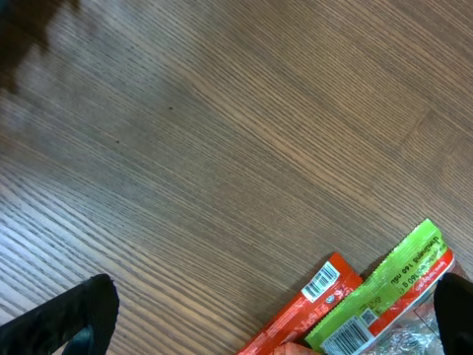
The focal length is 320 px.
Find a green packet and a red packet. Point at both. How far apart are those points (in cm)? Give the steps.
Green packet: at (348, 331), depth ≈ 26.1 cm
Red packet: at (337, 280), depth ≈ 26.0 cm
Offset across the image ≈ 4.4 cm
Depth offset = 26.1 - 26.0 = 0.1 cm
Straight-line distance = √(offset across the image² + depth offset²) = √(4.4² + 0.1²) = 4.4 cm
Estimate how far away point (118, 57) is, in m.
0.228
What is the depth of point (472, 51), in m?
0.253
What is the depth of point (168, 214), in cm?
24.6
